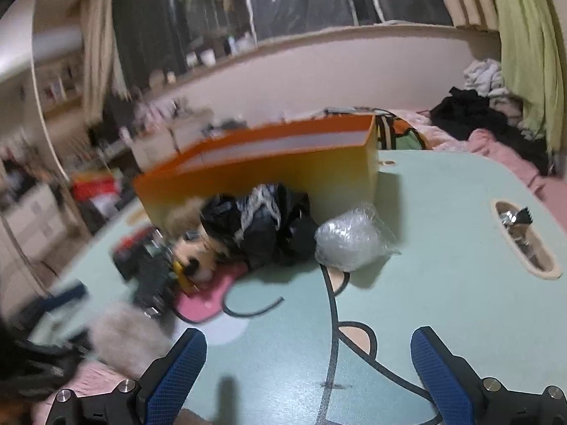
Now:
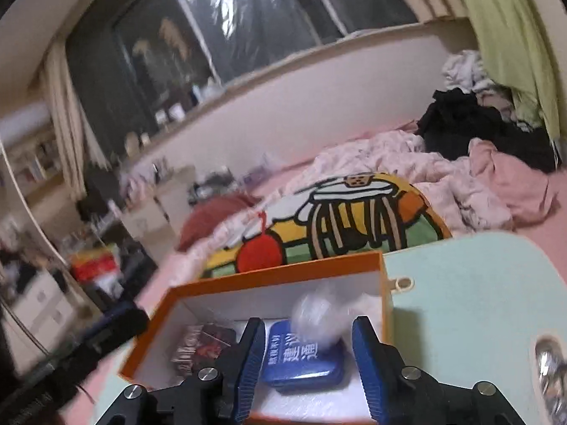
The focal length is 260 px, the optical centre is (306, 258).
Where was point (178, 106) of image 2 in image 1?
[210, 52]
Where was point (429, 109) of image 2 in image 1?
[443, 101]
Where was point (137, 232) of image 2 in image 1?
[144, 160]
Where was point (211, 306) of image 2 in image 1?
[226, 158]
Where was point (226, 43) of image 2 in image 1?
[270, 5]
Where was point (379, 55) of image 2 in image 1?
[408, 45]
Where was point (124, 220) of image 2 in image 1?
[133, 147]
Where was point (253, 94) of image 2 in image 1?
[284, 54]
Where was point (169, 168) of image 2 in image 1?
[188, 107]
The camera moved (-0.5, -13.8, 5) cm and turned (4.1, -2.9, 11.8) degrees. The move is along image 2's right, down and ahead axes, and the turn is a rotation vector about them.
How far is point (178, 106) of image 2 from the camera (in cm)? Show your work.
In image 1: (210, 52)
Lens distortion: too large to triangulate
Depth ≈ 128.1 cm
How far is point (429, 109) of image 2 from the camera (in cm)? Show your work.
In image 1: (443, 101)
Lens distortion: too large to triangulate
Depth ≈ 90.7 cm
